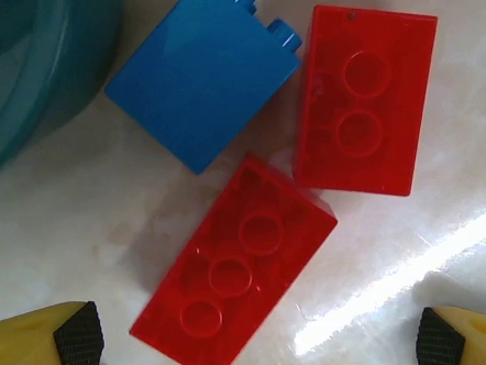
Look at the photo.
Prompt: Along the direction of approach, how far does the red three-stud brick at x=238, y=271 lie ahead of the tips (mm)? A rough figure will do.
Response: Around 32 millimetres.

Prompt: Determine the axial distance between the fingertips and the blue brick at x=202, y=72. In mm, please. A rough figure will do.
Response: Around 35 millimetres.

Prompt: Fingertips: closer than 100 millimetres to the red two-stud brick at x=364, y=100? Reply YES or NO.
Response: YES.

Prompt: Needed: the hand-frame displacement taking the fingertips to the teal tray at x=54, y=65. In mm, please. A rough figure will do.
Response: Left 35 millimetres, up 56 millimetres, forward 4 millimetres.

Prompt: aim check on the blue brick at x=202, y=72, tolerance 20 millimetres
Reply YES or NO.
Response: NO.

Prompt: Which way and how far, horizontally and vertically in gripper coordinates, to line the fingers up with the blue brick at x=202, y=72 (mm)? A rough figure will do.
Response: Left 14 millimetres, up 47 millimetres.

